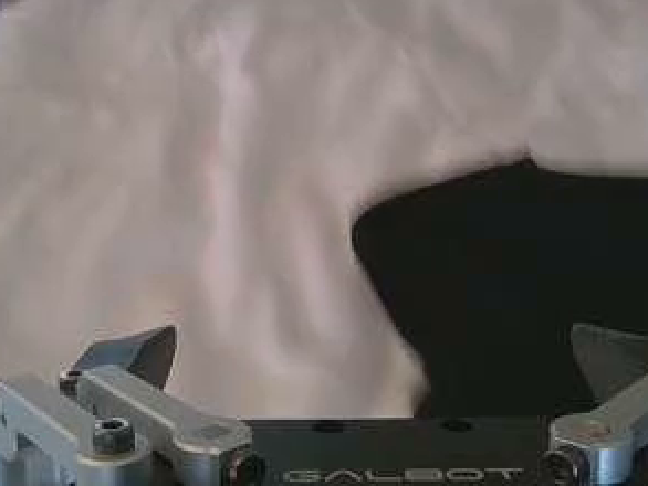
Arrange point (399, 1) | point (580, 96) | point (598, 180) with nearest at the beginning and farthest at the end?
point (598, 180)
point (580, 96)
point (399, 1)

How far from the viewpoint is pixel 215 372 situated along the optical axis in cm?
42.2

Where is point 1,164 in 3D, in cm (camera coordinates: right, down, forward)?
(-24.3, -6.0, 65.3)

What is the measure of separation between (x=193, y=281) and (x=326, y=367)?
0.384 feet

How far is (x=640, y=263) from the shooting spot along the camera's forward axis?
1.482ft

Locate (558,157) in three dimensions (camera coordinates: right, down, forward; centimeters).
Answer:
(15.9, -5.8, 58.6)

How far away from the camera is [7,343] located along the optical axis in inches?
17.43

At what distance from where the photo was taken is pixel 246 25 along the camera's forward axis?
0.998 metres

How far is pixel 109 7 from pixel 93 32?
0.398 feet

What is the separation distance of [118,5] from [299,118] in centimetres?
63.1

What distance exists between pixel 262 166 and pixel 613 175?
0.243 meters

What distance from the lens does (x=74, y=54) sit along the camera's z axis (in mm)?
1024

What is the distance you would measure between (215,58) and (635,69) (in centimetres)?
42.4

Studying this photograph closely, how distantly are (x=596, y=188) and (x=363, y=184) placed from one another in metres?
0.150

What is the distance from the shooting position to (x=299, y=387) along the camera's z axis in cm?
40.4

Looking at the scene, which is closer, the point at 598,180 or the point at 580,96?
the point at 598,180

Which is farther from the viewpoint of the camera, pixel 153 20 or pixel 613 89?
pixel 153 20

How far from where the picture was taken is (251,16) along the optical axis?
1038mm

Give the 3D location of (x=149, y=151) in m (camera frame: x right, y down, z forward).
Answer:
(-0.136, -0.073, 0.677)

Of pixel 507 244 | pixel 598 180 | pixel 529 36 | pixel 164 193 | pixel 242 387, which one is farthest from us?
pixel 529 36

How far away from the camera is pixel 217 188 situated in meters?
0.602

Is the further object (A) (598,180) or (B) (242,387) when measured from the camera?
(A) (598,180)

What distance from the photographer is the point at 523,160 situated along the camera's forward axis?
1.882 feet
